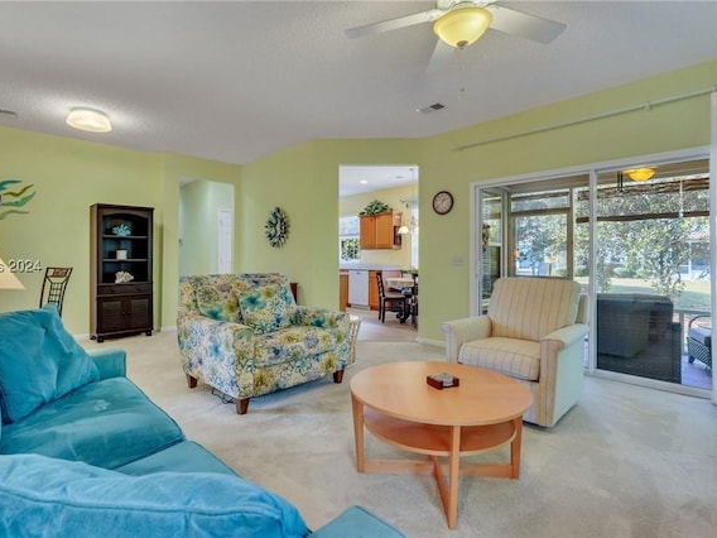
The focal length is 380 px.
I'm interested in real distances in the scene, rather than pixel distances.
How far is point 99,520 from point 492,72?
373 cm

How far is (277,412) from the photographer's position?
2.68 metres

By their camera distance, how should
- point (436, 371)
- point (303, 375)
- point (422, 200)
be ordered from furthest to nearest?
point (422, 200)
point (303, 375)
point (436, 371)

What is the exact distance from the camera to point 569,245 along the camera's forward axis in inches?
154

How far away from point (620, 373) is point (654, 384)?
0.26 m

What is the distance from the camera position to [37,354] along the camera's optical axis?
1602 millimetres

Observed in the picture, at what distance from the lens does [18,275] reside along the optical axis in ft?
14.8

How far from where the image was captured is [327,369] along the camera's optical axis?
3152 millimetres

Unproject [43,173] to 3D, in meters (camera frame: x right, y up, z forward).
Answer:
(-4.03, 1.22, 4.71)

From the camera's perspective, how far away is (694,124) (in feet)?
10.4

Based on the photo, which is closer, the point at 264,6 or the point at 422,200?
the point at 264,6

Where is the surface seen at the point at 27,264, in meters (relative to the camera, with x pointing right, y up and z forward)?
(-4.15, 0.06, 4.61)

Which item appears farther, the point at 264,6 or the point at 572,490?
the point at 264,6

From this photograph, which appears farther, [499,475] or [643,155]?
[643,155]

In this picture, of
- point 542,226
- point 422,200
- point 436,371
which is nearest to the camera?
point 436,371

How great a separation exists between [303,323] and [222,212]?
15.9 feet

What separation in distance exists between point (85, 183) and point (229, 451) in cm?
472

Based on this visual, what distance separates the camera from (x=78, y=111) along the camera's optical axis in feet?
12.4

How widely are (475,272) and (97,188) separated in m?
5.18

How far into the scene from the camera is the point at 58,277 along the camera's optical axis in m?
4.56

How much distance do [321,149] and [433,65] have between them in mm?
2620

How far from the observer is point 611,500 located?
1748 millimetres

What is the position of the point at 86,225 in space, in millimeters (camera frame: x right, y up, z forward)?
(-3730, 596, 5067)
